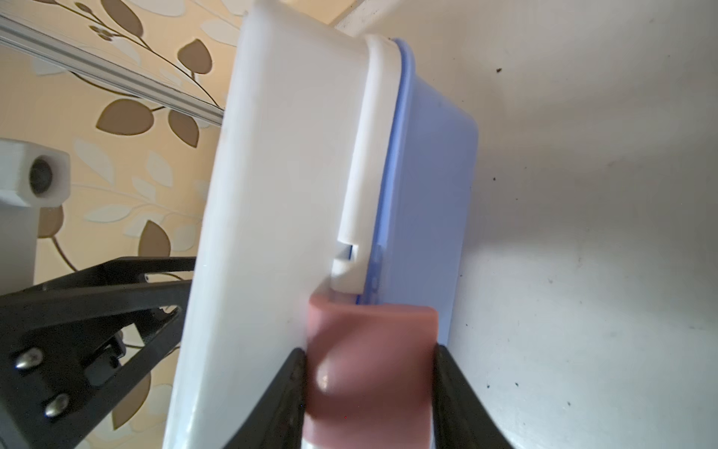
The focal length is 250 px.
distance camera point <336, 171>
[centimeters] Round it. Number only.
9
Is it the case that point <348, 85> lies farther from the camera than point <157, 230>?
No
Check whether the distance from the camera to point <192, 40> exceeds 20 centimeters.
Yes
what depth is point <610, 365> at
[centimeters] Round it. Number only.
12
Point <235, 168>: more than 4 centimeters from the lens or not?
Yes
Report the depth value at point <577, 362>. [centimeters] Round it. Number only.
13
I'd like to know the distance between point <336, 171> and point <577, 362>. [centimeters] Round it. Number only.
16
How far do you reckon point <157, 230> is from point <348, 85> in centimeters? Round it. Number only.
68
